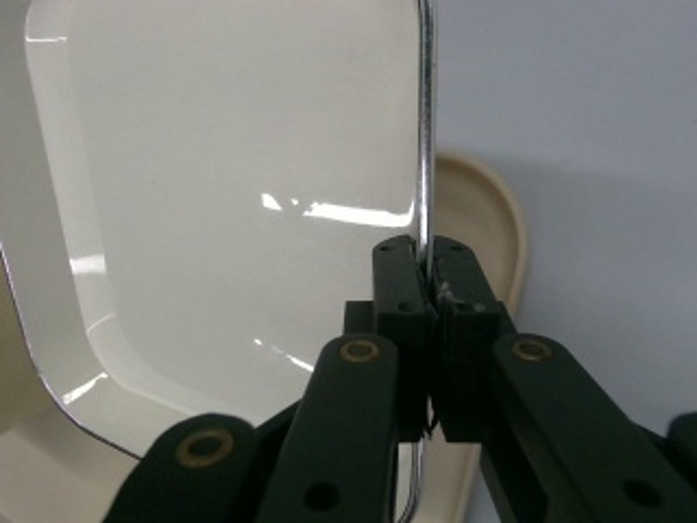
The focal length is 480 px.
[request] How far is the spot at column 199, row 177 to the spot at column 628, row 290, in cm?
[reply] 13.5 cm
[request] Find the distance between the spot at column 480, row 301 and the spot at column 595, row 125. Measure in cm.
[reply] 11.7 cm
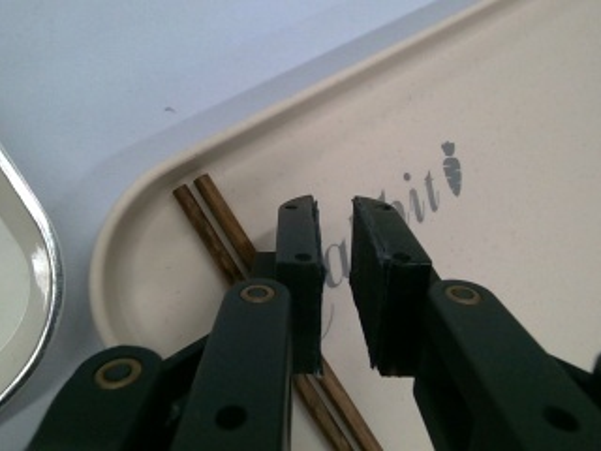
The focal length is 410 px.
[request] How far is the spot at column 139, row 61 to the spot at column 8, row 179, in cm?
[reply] 4.9 cm
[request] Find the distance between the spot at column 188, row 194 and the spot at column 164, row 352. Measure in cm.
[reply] 4.2 cm
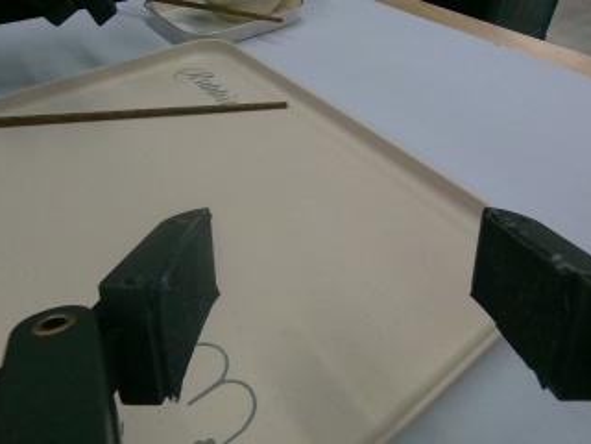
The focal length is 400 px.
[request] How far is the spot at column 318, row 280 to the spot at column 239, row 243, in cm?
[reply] 5.2 cm
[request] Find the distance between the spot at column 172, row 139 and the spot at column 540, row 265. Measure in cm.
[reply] 27.7 cm
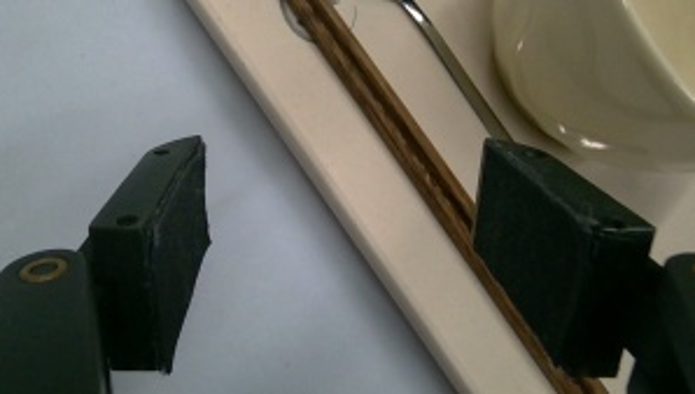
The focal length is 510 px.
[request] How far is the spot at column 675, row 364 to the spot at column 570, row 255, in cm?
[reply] 1.8 cm
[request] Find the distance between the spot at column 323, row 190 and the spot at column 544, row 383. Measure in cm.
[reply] 10.0 cm
